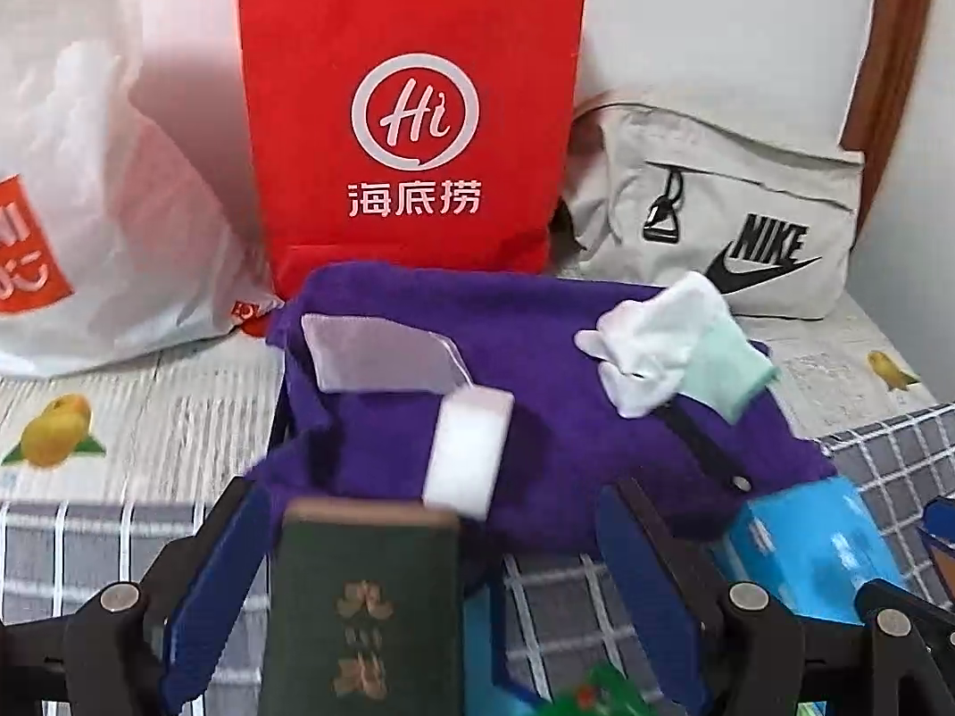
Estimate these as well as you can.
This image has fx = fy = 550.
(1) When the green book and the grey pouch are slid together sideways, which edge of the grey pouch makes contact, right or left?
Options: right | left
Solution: left
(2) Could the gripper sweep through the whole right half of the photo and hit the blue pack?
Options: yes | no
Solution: yes
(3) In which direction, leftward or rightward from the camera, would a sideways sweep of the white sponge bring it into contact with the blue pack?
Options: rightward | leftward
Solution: rightward
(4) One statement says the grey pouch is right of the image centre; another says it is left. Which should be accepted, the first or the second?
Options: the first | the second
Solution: the first
